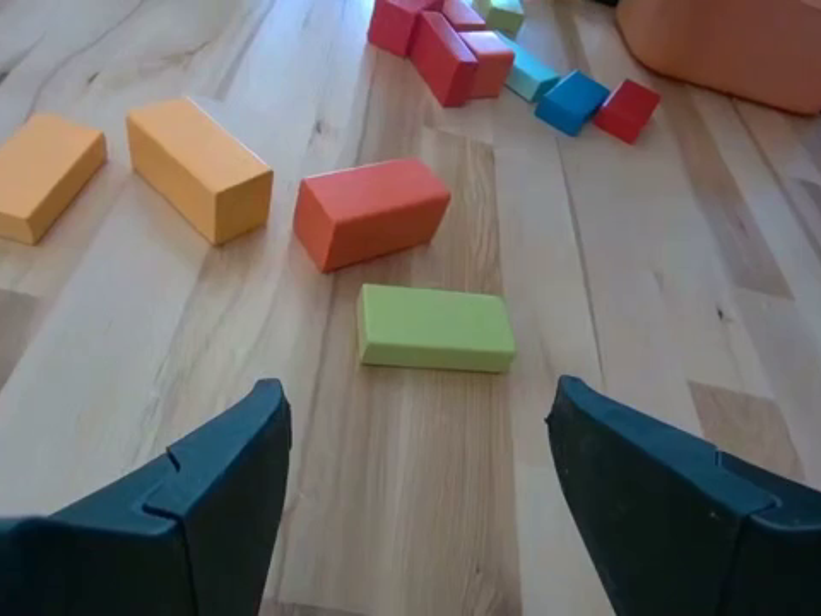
To crop the green block located at x=435, y=329 out of the photo while keeping the red block located at x=372, y=213, which edge should you trim from: top or bottom?
A: top B: bottom

B

Using screen coordinates where y increases downward, is the dy needed to move a cursor from the red block located at x=372, y=213 to the green block located at x=435, y=329 positive or negative?
A: negative B: positive

B

